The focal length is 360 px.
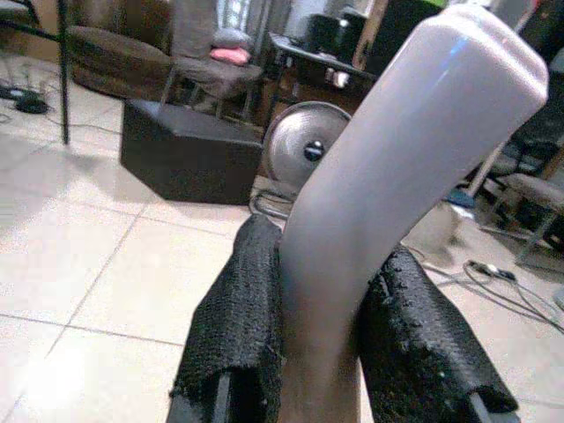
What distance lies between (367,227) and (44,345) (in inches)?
36.66

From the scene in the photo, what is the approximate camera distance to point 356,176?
6.6 centimetres

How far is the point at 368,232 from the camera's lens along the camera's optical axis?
0.067 metres

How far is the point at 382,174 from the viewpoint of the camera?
0.211ft

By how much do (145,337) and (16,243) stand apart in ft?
1.568

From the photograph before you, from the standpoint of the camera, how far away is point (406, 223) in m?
0.069

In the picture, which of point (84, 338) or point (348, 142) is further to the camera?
point (84, 338)

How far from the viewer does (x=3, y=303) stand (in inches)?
32.48

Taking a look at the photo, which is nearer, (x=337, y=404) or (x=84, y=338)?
(x=337, y=404)

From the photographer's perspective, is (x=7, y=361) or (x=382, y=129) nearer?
(x=382, y=129)

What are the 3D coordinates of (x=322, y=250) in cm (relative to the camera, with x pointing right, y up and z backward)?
(0.8, -0.8, -7.0)

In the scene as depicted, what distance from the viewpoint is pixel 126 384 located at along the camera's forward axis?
2.458 ft

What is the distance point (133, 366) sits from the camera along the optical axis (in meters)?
0.786

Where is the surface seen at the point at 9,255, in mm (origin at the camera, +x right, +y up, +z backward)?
(-730, -122, -941)

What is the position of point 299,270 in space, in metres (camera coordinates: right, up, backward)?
(0.003, -0.013, -0.073)

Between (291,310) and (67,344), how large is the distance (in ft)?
2.962

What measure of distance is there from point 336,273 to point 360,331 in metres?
0.014

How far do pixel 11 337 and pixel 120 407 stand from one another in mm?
294

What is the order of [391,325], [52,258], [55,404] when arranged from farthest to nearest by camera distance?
[52,258], [55,404], [391,325]

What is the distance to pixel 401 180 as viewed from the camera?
64 mm

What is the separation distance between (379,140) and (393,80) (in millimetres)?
12

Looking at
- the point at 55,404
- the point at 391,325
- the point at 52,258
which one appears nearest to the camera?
the point at 391,325

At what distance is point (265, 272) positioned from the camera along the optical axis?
2.69 inches
